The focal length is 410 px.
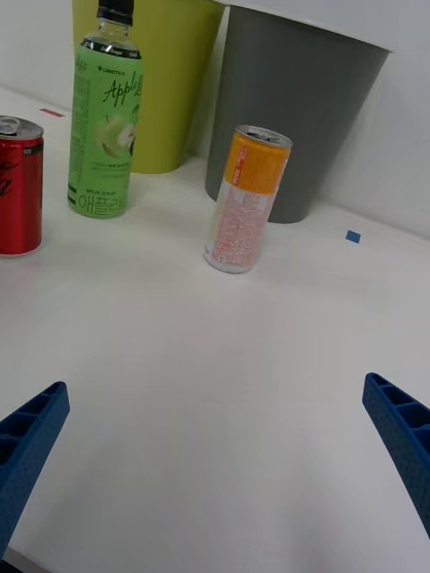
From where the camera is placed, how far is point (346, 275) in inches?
18.21

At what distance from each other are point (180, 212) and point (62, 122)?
0.339m

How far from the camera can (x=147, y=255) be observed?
1.302ft

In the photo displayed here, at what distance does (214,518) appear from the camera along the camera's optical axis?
8.18 inches

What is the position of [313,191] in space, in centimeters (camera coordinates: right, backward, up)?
(13.2, -53.8, 12.8)

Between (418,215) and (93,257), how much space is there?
507 millimetres

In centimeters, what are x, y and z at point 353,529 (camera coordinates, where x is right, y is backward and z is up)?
(7.5, -22.1, -13.1)

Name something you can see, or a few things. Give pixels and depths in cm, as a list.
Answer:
- bench [228,374]: 29.2 cm
- light green bin [167,66]: 48.8 cm
- gray bin [289,107]: 44.4 cm

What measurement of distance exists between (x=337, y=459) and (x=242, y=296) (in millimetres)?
165

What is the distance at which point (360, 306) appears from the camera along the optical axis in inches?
16.30

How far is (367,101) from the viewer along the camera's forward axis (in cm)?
57.3

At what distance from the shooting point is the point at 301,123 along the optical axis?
45.5 cm

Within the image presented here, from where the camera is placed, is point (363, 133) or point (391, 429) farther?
point (363, 133)

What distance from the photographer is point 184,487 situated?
0.713 ft

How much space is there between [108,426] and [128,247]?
0.205 metres

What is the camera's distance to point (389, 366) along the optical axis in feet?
1.127

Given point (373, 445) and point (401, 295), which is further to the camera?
point (401, 295)

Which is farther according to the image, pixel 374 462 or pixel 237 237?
pixel 237 237
